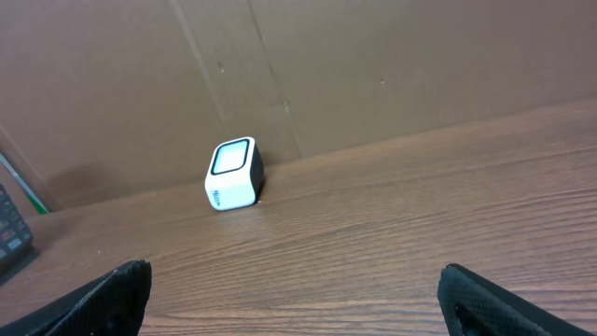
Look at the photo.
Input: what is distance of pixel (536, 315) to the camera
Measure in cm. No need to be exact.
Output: 6
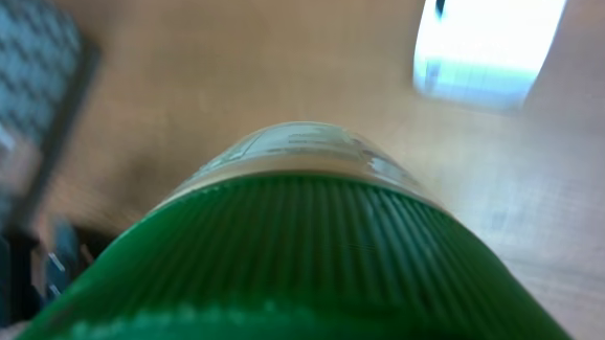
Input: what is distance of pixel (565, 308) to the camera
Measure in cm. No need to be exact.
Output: 25
